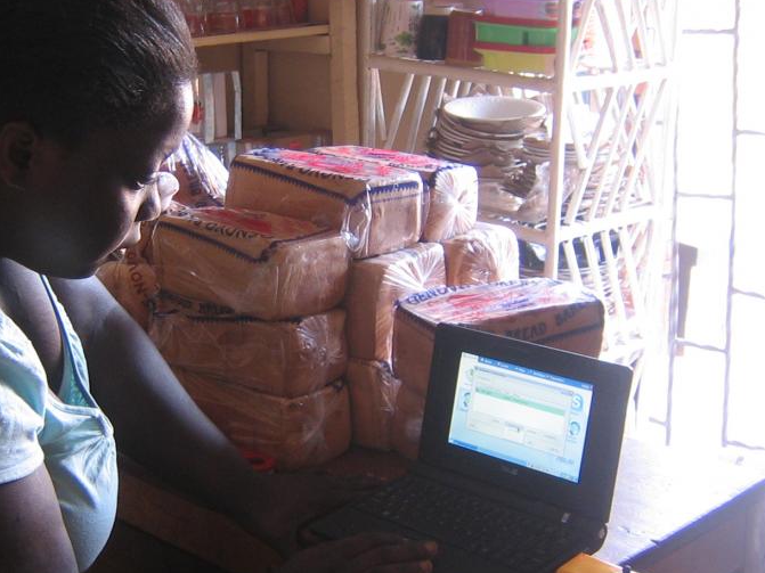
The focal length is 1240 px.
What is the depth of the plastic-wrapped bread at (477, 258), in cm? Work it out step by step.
Opposite edges: (443, 253), (520, 253)
Actual size: about 10.1 cm
Apparent size = 520 - 443 = 77 px
Depth = focal length * actual size / apparent size = 1240 * 10.1 / 77 = 162.6 cm
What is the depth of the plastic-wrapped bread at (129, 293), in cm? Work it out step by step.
Opposite edges: (98, 269), (150, 329)
Actual size: about 10.1 cm
Apparent size = sqrt((150 - 98)^2 + (329 - 269)^2) = 79 px
Depth = focal length * actual size / apparent size = 1240 * 10.1 / 79 = 158.5 cm
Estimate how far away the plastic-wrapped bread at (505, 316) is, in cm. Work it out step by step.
Opposite edges: (392, 349), (604, 305)
Actual size: about 24.3 cm
Apparent size = sqrt((604 - 392)^2 + (349 - 305)^2) = 217 px
Depth = focal length * actual size / apparent size = 1240 * 24.3 / 217 = 138.9 cm
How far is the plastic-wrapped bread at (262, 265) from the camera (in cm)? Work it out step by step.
Opposite edges: (149, 249), (347, 279)
Actual size: about 23.0 cm
Apparent size = sqrt((347 - 149)^2 + (279 - 249)^2) = 200 px
Depth = focal length * actual size / apparent size = 1240 * 23.0 / 200 = 142.6 cm
